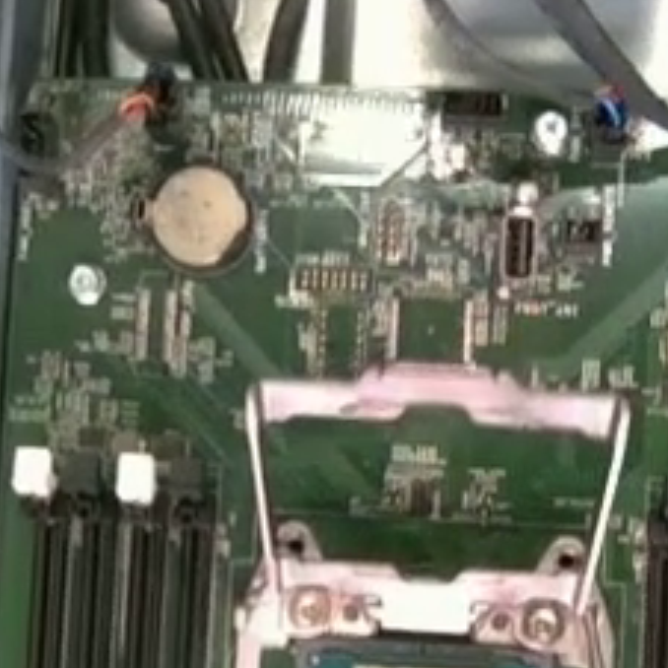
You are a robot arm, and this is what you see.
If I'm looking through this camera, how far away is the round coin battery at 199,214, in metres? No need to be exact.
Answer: 0.24m.
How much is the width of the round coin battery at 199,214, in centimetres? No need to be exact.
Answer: 2cm.
